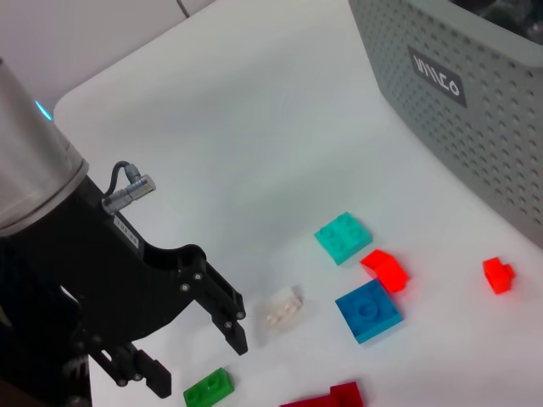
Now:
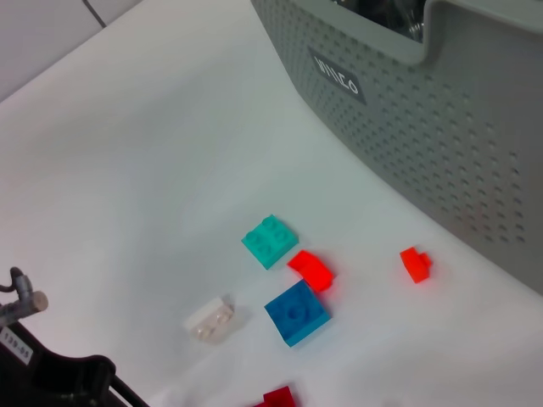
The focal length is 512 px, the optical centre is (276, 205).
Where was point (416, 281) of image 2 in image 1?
[496, 293]
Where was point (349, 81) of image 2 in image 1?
[451, 82]
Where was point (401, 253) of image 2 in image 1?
[484, 262]
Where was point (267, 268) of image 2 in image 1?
[339, 264]
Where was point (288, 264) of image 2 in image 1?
[362, 261]
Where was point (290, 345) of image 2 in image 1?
[359, 342]
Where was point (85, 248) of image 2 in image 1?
[159, 227]
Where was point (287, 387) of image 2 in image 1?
[354, 383]
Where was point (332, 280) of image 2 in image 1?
[406, 282]
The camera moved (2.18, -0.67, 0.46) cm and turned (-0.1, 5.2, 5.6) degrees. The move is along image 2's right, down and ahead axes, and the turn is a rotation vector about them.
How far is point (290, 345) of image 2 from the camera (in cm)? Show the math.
Match in image 1: (359, 342)
Lens distortion: small
Corrected for the turn = (359, 342) rotated by (0.1, -5.2, -5.6) degrees = (325, 333)
Disparity in x = 325 - 290 = 35 px
Pixels from centre = 325 - 276 = 49 px
Depth = (focal length · move right - pixels from centre · move ahead) / disparity = (512 · 2.18 - 49 · 0.46) / 35 = (1116.16 - 22.54) / 35 = 1093.62 / 35 = 31.2 cm
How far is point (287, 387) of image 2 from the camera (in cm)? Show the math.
Match in image 1: (354, 383)
Lens distortion: small
Corrected for the turn = (354, 383) rotated by (0.1, -5.2, -5.6) degrees = (324, 374)
Disparity in x = 324 - 287 = 37 px
Pixels from centre = 324 - 276 = 48 px
Depth = (focal length · move right - pixels from centre · move ahead) / disparity = (512 · 2.18 - 48 · 0.46) / 37 = (1116.16 - 22.08) / 37 = 1094.08 / 37 = 29.6 cm
